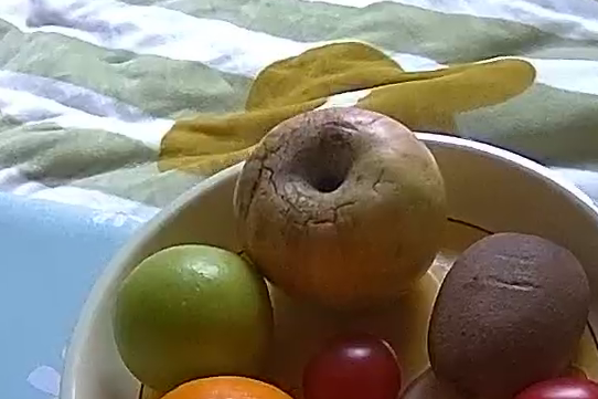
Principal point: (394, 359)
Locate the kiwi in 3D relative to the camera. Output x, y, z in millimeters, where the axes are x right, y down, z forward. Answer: (29, 10, 257)
